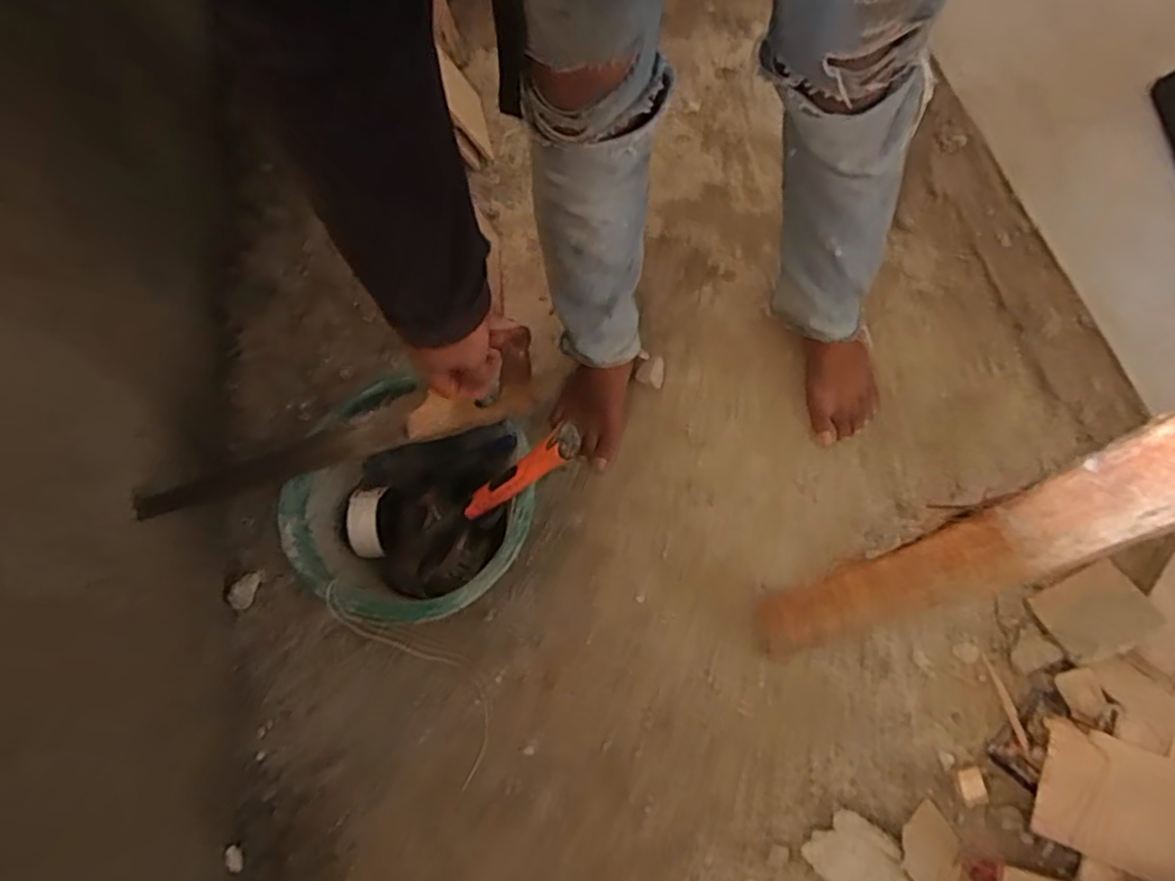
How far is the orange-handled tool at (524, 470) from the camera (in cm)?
69.7
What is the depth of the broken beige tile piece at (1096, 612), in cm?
78.4
